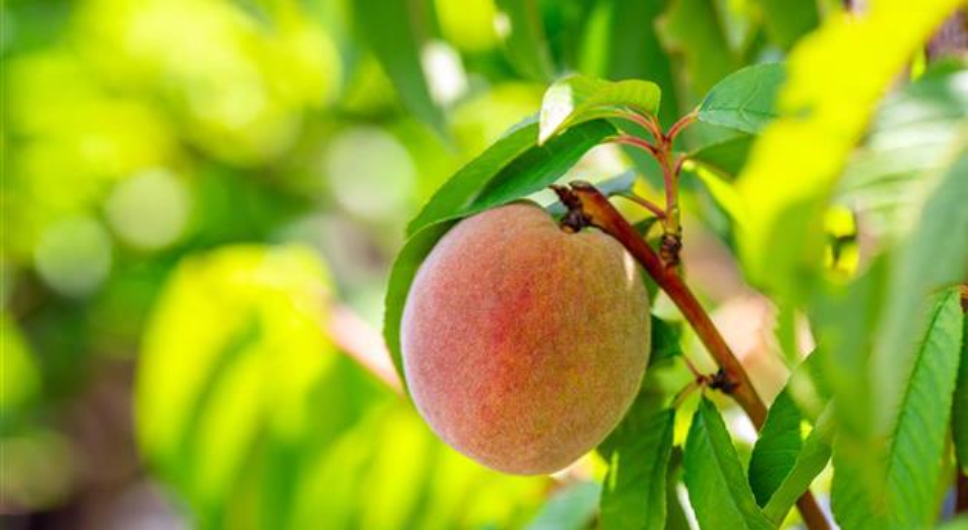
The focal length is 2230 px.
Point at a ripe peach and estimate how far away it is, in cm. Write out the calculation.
Position in the image: (524, 338)
Opposite edges: (521, 473), (530, 203)
Size in the image = √((530 − 521)² + (473 − 203)²) = 270 px
True size ≈ 7.3 cm
Distance from the camera = focal length × true size / size in the image = 2230 × 7.3 / 270 = 60.3 cm
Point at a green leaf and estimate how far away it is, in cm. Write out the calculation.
Position in the image: (484, 194)
Opposite edges: (383, 329), (598, 120)
Size in the image = √((598 − 383)² + (329 − 120)²) = 300 px
True size ≈ 8.3 cm
Distance from the camera = focal length × true size / size in the image = 2230 × 8.3 / 300 = 61.7 cm
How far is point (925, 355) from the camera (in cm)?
54.6
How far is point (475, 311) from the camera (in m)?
0.602
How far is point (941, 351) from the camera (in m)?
0.546
